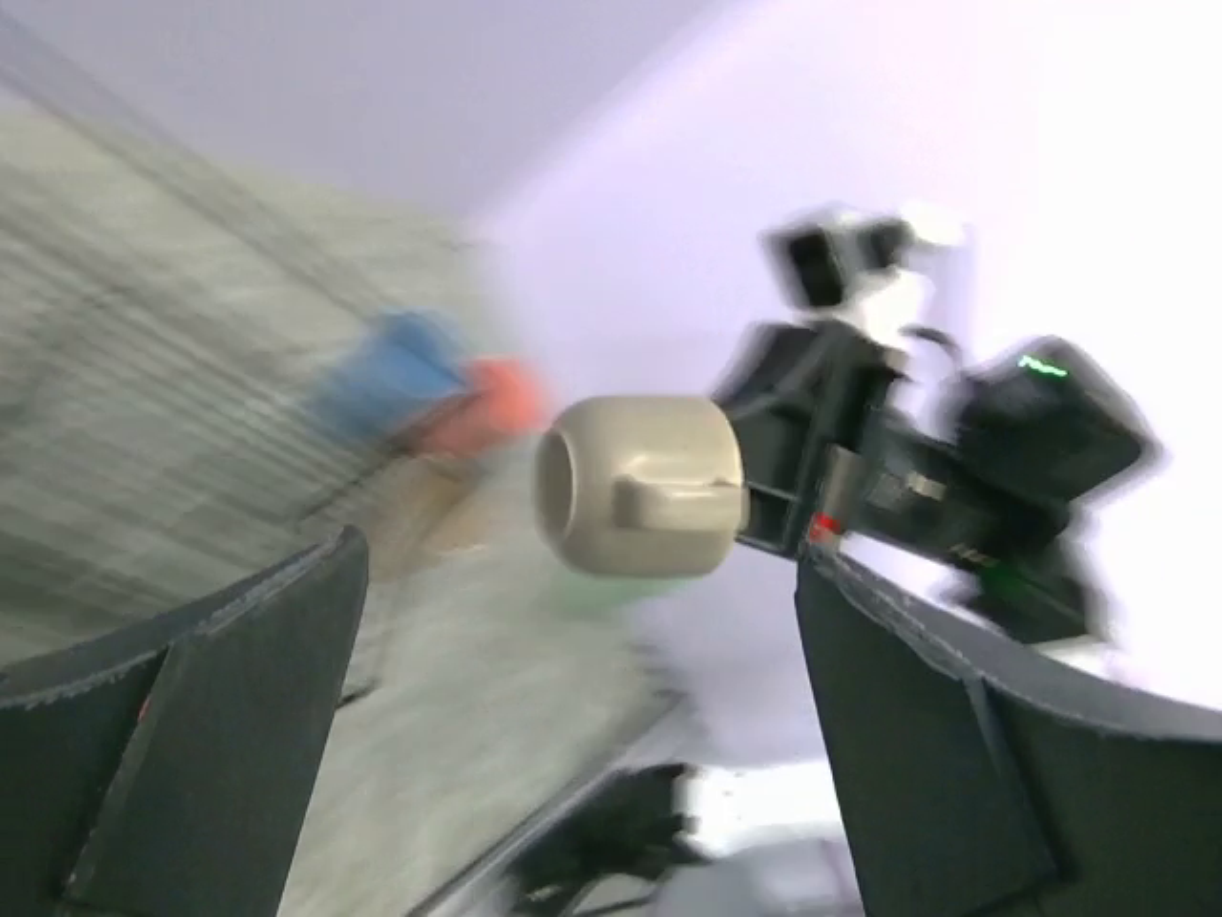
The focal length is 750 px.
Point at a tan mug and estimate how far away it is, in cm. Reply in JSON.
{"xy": [638, 476], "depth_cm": 22.3}
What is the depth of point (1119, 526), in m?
0.757
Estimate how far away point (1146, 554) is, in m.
0.751
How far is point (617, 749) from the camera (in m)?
0.875
